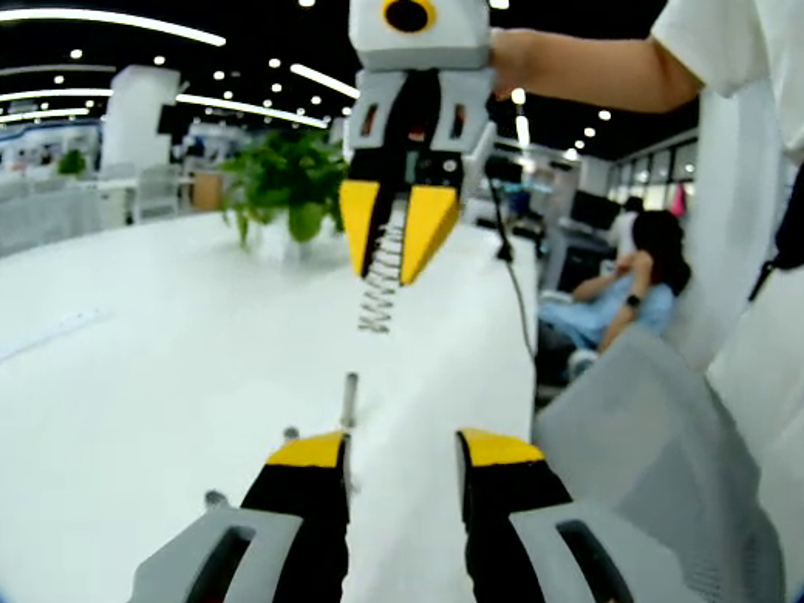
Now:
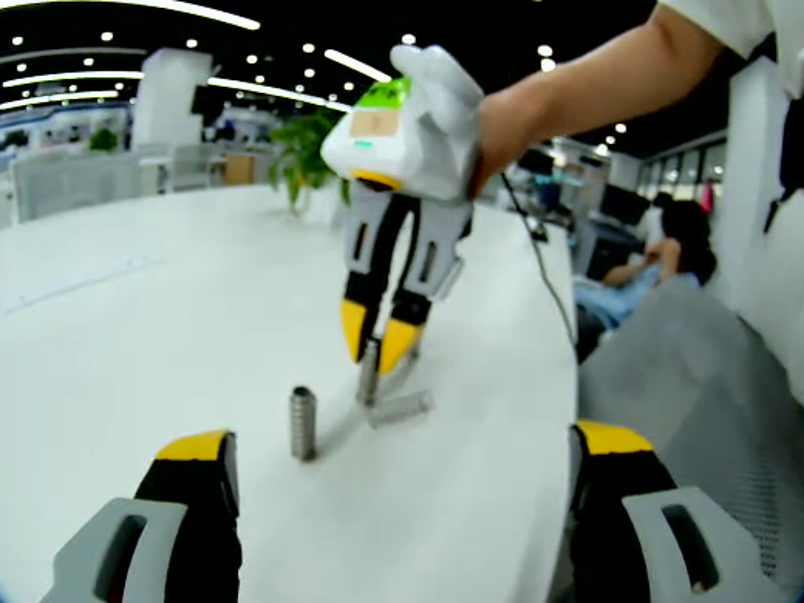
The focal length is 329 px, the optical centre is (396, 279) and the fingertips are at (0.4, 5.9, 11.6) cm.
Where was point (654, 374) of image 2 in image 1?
[612, 433]
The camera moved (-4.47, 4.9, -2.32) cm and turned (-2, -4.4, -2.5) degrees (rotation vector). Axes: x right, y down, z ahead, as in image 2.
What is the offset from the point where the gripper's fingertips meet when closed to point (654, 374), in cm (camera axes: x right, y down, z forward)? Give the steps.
Same point in image 1: (612, 433)
Lens distortion: too large to triangulate
Estimated depth: about 22.1 cm
Right of the camera: about 23.4 cm
Down from the camera: about 8.7 cm
Offset = (right, down, depth) - fingertips = (23.4, 8.7, 22.1) - (0.4, 5.9, 11.6) = (23.0, 2.8, 10.5) cm
Would the fingertips close on that exact spot? no
